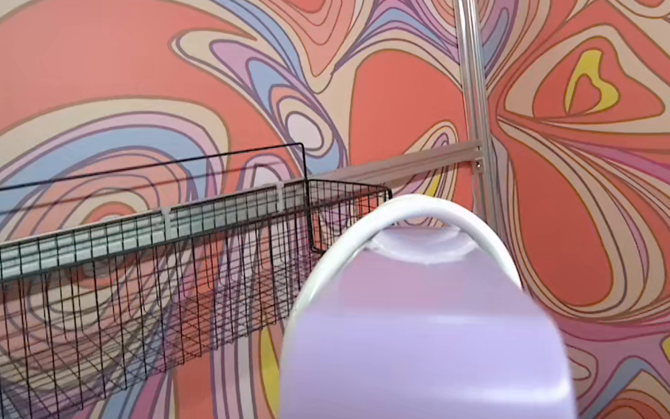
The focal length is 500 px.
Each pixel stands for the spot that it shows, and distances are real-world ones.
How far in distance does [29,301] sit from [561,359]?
21.98 inches

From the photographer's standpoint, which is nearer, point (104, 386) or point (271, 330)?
point (104, 386)

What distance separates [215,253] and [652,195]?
62.6 cm

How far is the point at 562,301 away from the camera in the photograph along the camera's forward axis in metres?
0.87

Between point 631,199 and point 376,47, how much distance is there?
1.535 ft

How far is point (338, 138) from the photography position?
74.4 cm

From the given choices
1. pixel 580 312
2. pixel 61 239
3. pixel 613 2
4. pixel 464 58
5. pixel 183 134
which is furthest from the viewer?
pixel 464 58

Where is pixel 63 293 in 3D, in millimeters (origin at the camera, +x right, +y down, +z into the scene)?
(-252, 67, 545)

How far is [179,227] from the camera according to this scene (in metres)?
0.56

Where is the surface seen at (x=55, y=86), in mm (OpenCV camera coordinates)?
(-270, -118, 530)

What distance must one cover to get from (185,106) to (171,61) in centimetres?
5.0

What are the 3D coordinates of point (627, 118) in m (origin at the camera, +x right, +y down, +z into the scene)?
(0.456, -0.129, 0.702)

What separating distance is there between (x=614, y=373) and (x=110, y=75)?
845 mm

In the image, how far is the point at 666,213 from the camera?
69.1cm

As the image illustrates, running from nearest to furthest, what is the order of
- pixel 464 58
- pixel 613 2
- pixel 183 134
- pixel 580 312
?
pixel 183 134 → pixel 613 2 → pixel 580 312 → pixel 464 58

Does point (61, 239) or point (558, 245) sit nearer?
point (61, 239)

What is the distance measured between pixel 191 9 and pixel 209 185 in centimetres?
20.1

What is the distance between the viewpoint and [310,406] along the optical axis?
2.35 inches

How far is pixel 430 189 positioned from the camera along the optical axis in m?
0.85

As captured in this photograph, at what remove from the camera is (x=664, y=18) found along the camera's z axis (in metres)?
0.63

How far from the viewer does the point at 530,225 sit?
0.89 m

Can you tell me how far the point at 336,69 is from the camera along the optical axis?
2.419ft

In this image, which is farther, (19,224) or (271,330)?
(271,330)
